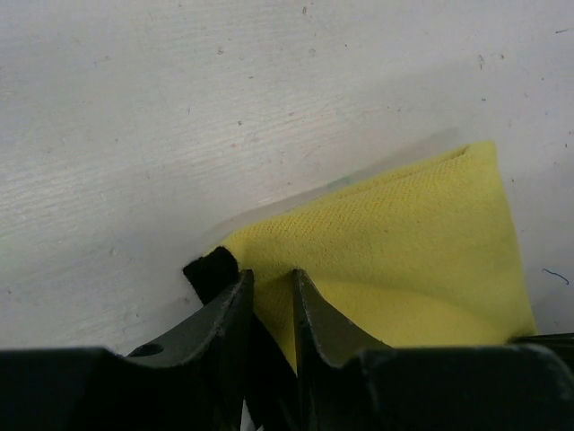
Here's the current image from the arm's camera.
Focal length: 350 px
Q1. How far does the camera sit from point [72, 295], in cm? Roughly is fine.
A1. Estimated at 14 centimeters.

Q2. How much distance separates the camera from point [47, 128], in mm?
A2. Close to 131 millimeters.

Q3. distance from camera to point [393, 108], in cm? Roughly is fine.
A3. Somewhere near 17 centimeters.

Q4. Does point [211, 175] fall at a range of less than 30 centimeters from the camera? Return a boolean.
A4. true

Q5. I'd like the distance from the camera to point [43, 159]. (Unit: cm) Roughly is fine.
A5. Somewhere near 13 centimeters.

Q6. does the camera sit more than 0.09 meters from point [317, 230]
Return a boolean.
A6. true

